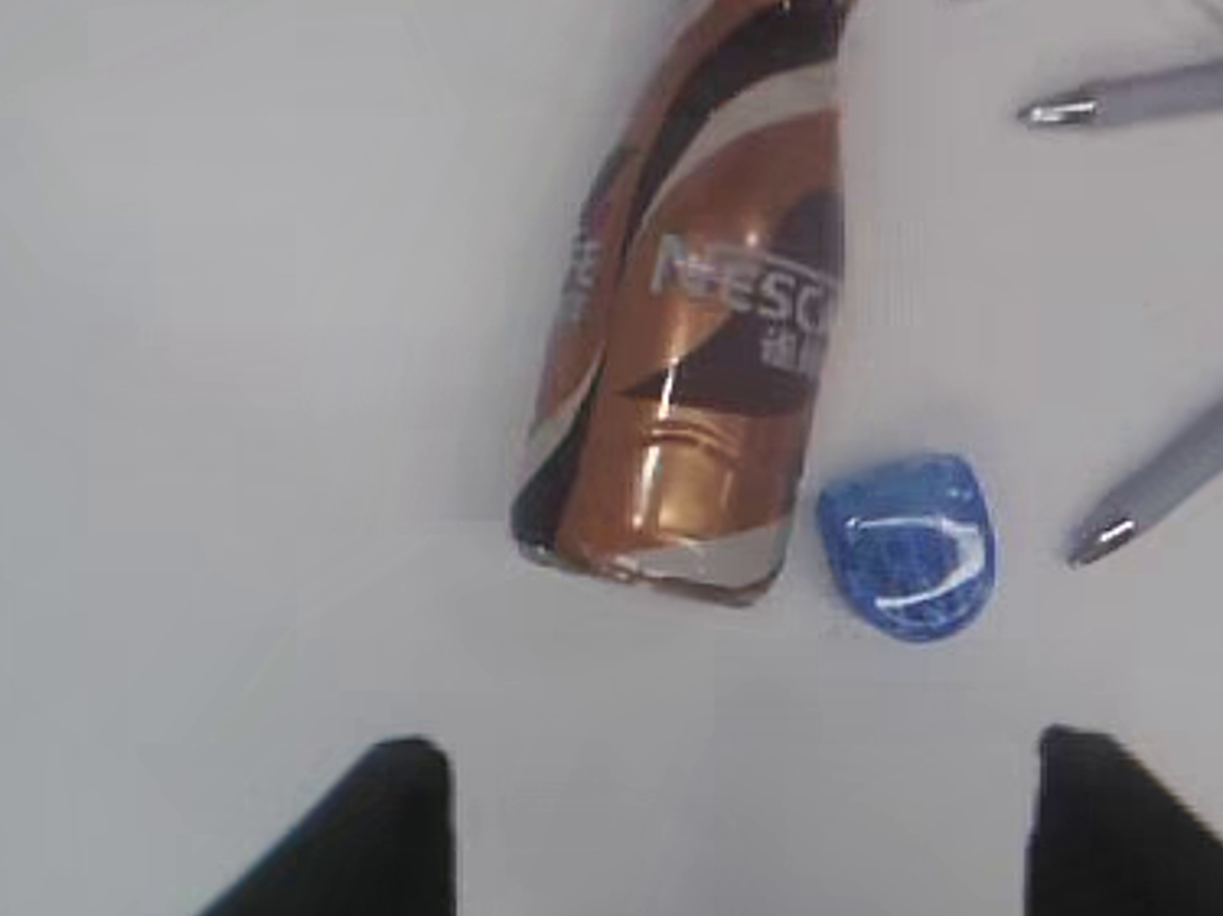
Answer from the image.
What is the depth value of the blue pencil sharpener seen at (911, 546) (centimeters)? 35.6
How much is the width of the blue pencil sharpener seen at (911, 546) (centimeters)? 3.7
